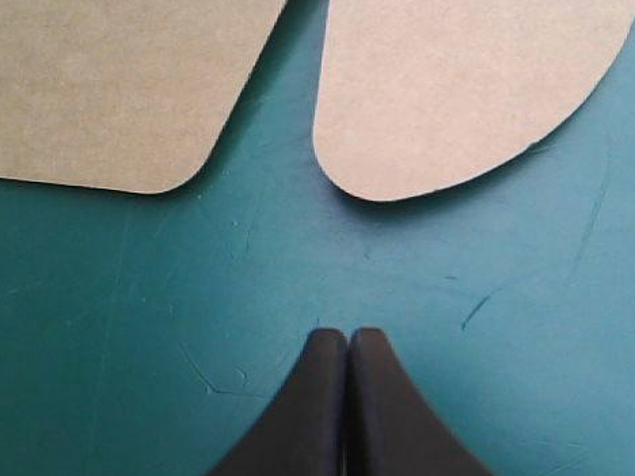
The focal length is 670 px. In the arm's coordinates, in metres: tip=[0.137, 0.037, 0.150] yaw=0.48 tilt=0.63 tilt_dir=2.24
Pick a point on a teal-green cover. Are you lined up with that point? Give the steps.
Teal-green cover: pixel (71, 355)
Spot straight below the gripper: (375, 376)
Gap right in the image: about -0.093 m
Gap up in the image: about 0.004 m
Image right, in the arm's axes = (cos(yaw), sin(yaw)) = (cos(0.48), sin(0.48)) = (0.887, 0.462)
Image up, in the arm's axes = (-sin(yaw), cos(yaw)) = (-0.462, 0.887)
Move = gap right * image right + gap up * image up = -0.093 * (0.887, 0.462) + 0.004 * (-0.462, 0.887) = (-0.084, -0.039) m
New position = tip + move = (0.137, 0.037) + (-0.084, -0.039) = (0.053, -0.002) m
Length of the move = sqrt((-0.084)^2 + (-0.039)^2) = 0.093 m
Lined up (within 0.02 m)? 0.093 >= 0.02, so no
